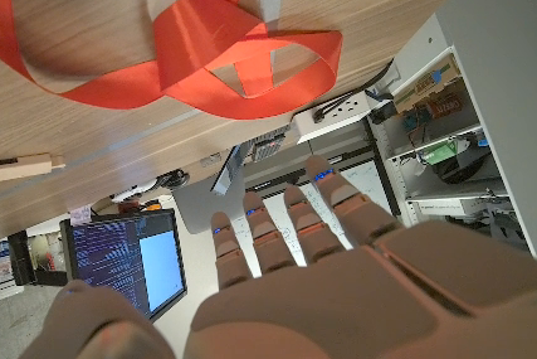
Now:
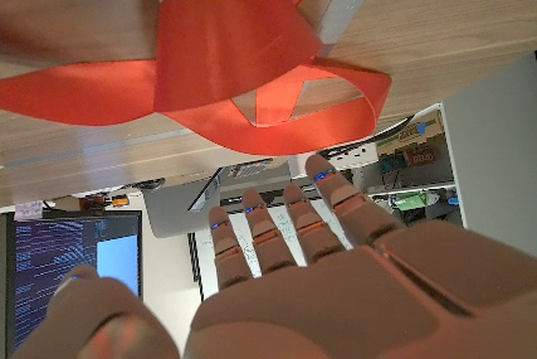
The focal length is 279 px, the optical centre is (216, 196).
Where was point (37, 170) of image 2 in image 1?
[86, 169]
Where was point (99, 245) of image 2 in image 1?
[142, 241]
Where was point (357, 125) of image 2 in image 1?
[326, 77]
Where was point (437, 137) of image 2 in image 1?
[457, 82]
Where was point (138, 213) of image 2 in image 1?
[171, 211]
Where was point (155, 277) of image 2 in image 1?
[196, 269]
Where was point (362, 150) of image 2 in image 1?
[355, 103]
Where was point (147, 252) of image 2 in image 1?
[185, 245]
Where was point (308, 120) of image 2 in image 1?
[288, 83]
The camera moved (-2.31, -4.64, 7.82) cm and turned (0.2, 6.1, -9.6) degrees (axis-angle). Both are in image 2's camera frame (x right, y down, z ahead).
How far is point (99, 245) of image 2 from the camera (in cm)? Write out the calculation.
Same point in image 1: (142, 241)
Lens distortion: small
Without the rotation = (142, 241) rotated by (-0.2, -6.1, 9.6) degrees = (102, 228)
Shift in y = 228 - 245 = -17 px
Pixels from centre = 228 - 196 = 32 px
Depth = (focal length * move down - pixels from centre * move ahead) / shift = (279 * (-4.64) - 32 * 7.82) / (-17) = (-1294.56 - 250.24) / (-17) = -1544.8 / (-17) = 90.9 cm
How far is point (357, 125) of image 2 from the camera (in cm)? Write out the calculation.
Same point in image 1: (326, 77)
Lens distortion: small, but non-square pixels can throw off triangulation
Depth: about 28.2 cm
